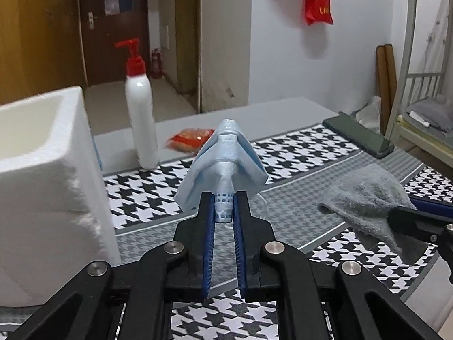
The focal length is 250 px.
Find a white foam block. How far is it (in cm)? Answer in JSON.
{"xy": [28, 189], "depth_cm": 11.9}
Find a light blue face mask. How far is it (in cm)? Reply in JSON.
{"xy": [226, 166], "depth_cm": 12.5}
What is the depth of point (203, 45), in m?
1.999
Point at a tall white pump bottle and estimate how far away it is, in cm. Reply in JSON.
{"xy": [138, 87], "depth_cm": 33.0}
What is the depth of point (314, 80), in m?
1.668
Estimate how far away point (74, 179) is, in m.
0.139
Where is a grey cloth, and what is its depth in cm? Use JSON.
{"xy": [363, 195], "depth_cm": 14.4}
